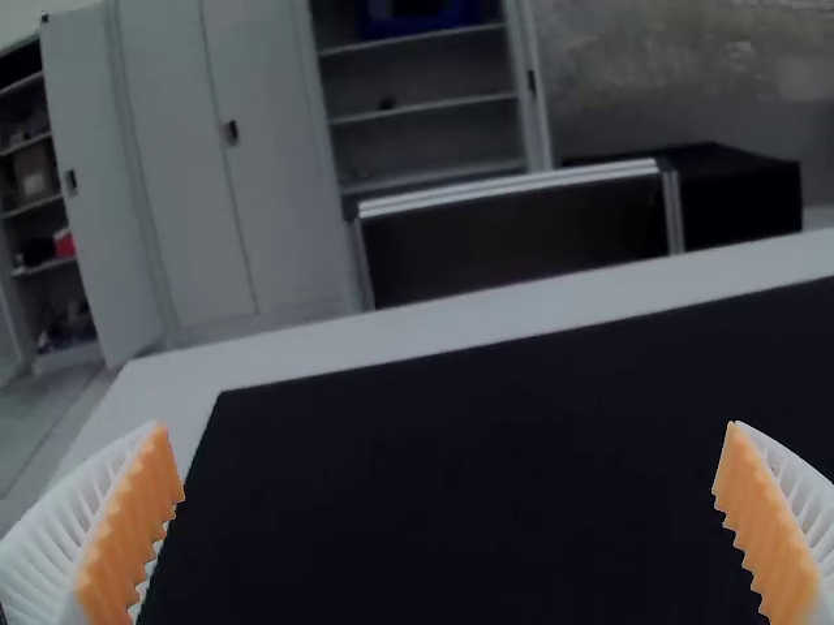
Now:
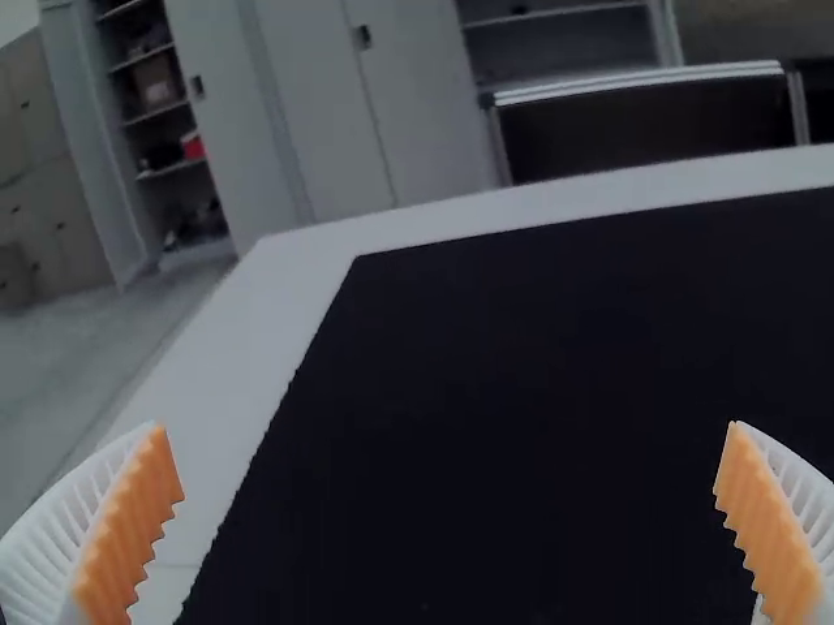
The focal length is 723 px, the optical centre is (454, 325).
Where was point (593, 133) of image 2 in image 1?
[458, 244]
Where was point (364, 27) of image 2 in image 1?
[232, 123]
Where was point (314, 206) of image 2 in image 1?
[178, 314]
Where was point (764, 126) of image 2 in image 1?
[636, 229]
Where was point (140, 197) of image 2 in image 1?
[15, 295]
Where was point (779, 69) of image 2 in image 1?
[654, 168]
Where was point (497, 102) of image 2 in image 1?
[361, 213]
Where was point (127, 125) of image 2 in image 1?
[5, 217]
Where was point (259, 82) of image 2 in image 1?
[129, 181]
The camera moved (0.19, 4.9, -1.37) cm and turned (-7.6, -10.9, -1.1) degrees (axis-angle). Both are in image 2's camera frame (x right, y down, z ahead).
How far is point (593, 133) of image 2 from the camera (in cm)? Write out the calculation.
In image 1: (458, 244)
Lens distortion: too large to triangulate
Estimated depth ~ 162.6 cm
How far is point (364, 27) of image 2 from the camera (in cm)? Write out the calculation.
In image 1: (232, 123)
Lens distortion: too large to triangulate
Estimated depth ~ 340.8 cm
